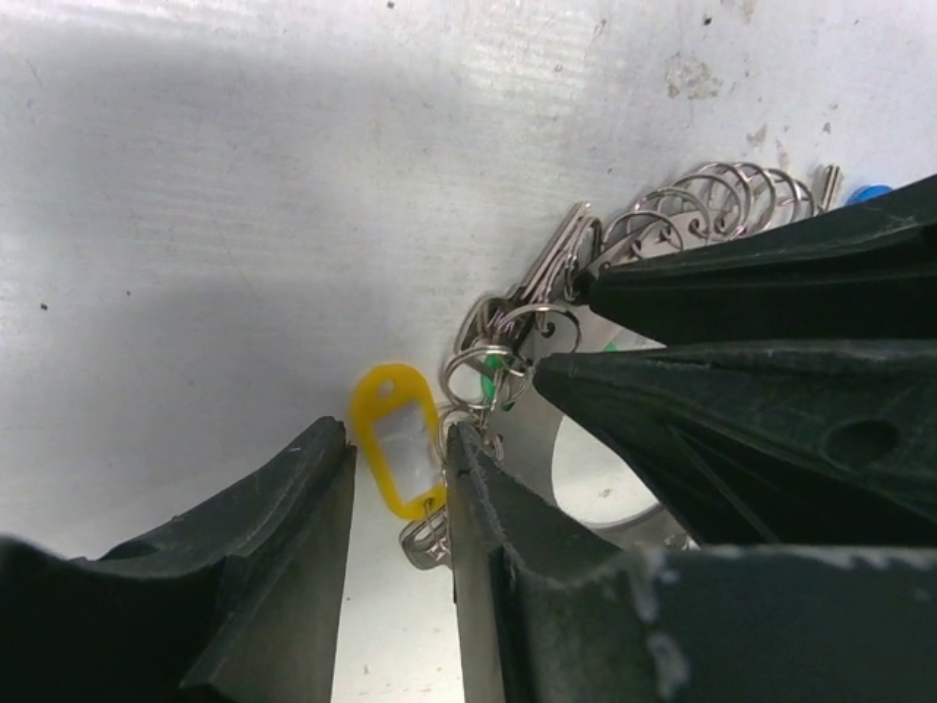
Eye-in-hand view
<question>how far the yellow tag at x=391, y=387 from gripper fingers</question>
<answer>0.6 in</answer>
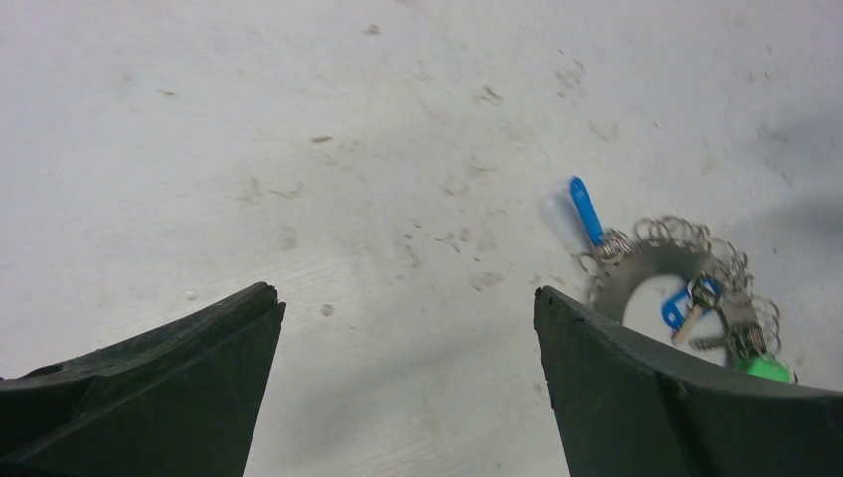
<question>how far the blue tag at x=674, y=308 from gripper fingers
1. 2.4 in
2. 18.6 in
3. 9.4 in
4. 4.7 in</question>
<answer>3</answer>
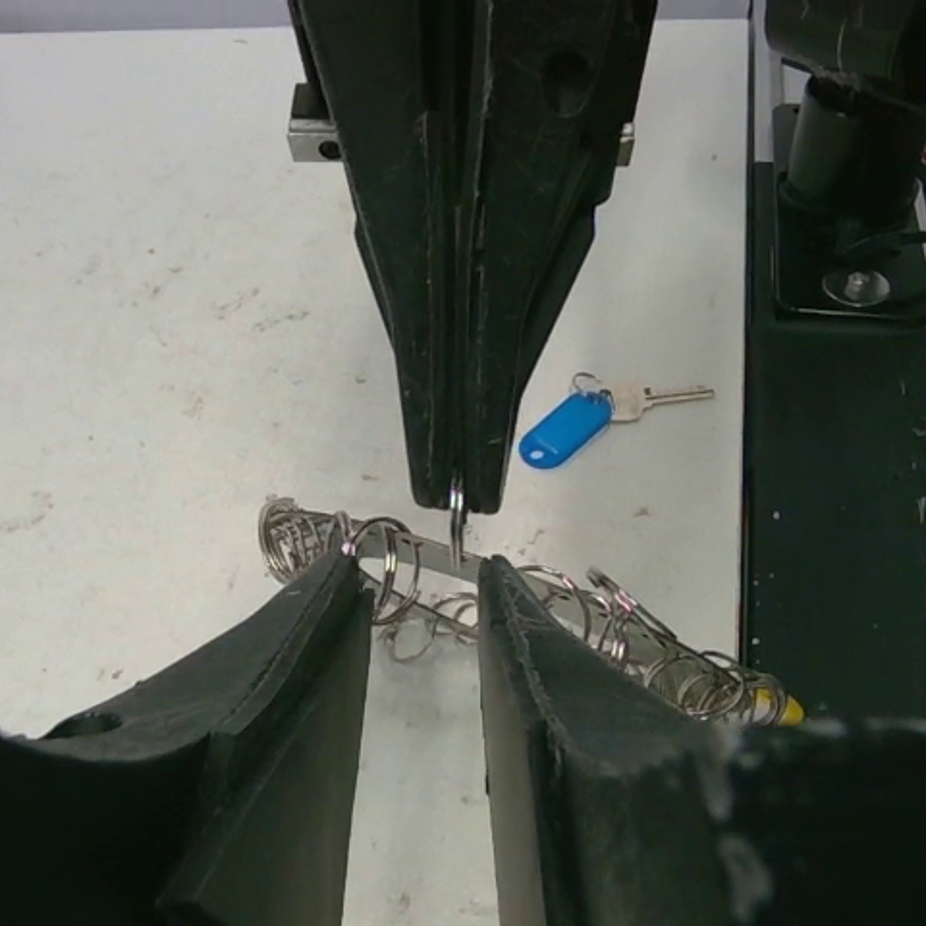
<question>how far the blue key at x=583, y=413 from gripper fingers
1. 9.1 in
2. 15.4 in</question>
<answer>1</answer>
